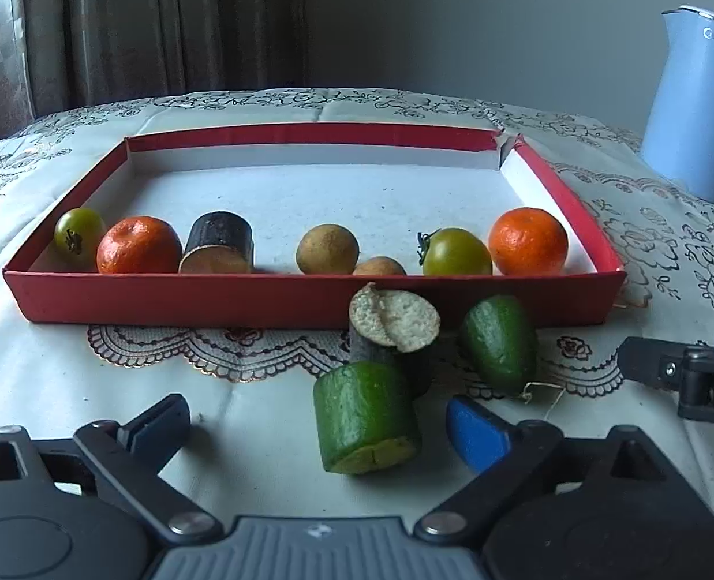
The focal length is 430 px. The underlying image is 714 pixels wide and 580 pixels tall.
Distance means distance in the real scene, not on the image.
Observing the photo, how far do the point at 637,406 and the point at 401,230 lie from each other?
17.1cm

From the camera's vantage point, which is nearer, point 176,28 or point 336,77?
point 176,28

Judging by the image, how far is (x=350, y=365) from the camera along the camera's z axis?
0.142m

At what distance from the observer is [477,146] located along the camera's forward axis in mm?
336

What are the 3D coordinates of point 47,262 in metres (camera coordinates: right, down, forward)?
(-0.177, -0.017, 0.201)

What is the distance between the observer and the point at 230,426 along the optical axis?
0.153 m

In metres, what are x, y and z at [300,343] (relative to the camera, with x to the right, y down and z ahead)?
(-0.025, 0.024, 0.188)

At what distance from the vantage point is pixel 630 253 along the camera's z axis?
0.878 ft

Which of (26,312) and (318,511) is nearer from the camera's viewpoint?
(318,511)

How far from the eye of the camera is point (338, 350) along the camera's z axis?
18.8 cm

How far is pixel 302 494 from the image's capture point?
13.3 cm

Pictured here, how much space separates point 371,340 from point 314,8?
1.282m

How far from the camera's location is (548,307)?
19.1 centimetres

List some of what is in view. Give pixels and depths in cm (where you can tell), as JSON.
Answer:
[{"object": "whole green fruit", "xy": [500, 345], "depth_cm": 16.4}, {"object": "blue electric kettle", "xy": [706, 103]}, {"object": "red tray", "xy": [308, 302], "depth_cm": 17.9}]

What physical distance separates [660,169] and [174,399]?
0.570 m

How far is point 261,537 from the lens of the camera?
5.7 cm

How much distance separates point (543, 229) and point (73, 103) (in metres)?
0.798

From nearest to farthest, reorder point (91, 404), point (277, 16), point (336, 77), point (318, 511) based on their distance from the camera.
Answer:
point (318, 511), point (91, 404), point (277, 16), point (336, 77)
